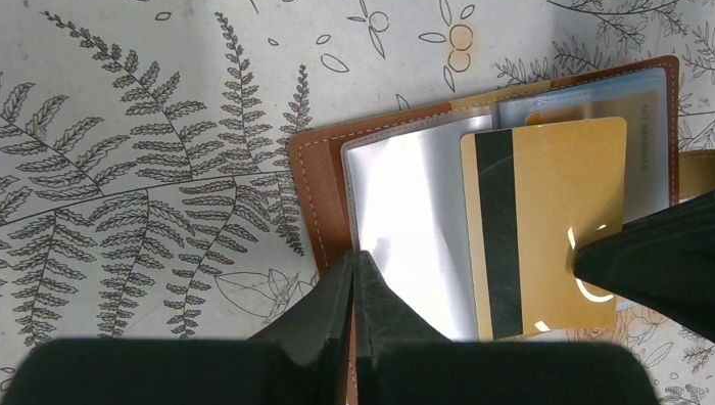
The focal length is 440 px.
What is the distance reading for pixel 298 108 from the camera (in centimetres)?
14.0

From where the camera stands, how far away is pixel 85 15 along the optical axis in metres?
0.117

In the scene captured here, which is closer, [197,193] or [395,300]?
[395,300]

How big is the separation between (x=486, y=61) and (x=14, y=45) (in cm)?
14.4

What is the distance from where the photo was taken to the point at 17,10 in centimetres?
11.2

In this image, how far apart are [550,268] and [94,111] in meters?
0.162

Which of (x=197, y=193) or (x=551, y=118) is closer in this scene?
(x=197, y=193)

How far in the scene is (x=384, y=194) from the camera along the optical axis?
0.500 feet

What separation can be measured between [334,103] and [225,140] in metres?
0.037

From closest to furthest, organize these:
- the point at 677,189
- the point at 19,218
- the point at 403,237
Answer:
the point at 19,218
the point at 403,237
the point at 677,189

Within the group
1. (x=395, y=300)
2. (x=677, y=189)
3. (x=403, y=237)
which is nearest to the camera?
(x=395, y=300)

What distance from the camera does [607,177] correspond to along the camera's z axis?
15.5 centimetres

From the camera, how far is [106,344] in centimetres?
3.3

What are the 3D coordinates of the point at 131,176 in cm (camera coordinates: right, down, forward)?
(-6.6, -0.8, 12.7)

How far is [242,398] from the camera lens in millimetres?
31

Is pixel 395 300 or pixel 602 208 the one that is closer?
pixel 395 300

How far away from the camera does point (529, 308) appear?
174mm

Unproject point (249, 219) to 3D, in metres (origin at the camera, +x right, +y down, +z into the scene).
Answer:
(-0.034, 0.005, 0.141)

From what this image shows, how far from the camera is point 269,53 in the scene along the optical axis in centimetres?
13.5

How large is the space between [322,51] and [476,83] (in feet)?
0.192

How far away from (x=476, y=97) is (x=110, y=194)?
0.409 feet

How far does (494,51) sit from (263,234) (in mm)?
106

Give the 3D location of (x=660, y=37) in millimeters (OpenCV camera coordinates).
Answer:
(131, -71, 186)
